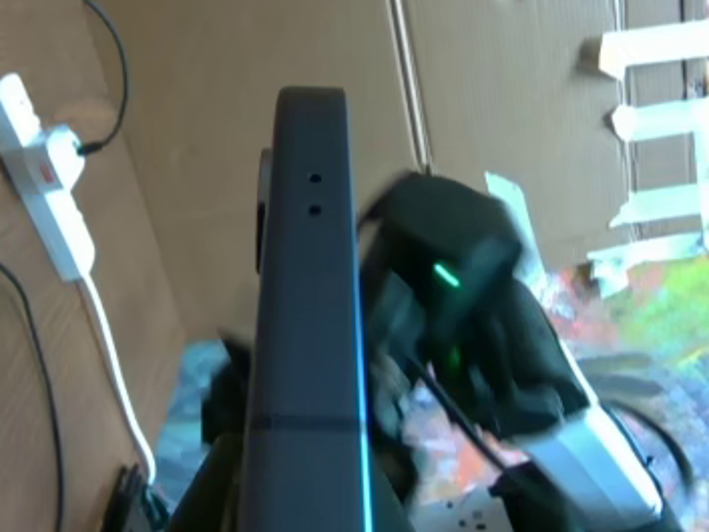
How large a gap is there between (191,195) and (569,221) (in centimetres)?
61.1

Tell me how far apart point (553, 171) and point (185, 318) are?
0.65m

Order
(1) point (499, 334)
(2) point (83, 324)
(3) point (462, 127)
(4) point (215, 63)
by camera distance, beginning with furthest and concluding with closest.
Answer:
(3) point (462, 127) > (4) point (215, 63) > (2) point (83, 324) > (1) point (499, 334)

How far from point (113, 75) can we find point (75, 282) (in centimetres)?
40.5

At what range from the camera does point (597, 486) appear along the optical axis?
47.9cm

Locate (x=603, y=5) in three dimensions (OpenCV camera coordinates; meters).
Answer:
(0.357, -0.380, 0.984)

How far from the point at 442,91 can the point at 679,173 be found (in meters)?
0.41

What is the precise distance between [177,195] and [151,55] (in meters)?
0.22

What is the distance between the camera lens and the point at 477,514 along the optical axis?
559 millimetres

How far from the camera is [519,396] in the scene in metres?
0.36

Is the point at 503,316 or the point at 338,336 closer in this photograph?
the point at 338,336

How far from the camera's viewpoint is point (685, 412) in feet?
4.21

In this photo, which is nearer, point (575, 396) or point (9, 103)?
point (575, 396)

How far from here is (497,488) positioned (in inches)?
22.45

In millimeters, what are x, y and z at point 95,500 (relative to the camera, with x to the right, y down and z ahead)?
(-251, 228, 613)

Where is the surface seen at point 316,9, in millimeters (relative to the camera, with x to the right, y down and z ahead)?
(-57, -373, 932)

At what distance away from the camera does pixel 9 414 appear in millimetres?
488

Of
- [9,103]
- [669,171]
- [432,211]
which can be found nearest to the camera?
[432,211]

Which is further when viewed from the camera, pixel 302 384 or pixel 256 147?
pixel 256 147

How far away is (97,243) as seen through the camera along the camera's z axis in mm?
761

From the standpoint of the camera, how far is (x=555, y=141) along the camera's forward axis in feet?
3.46

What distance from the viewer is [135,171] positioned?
3.240ft

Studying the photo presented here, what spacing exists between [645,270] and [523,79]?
39.6cm
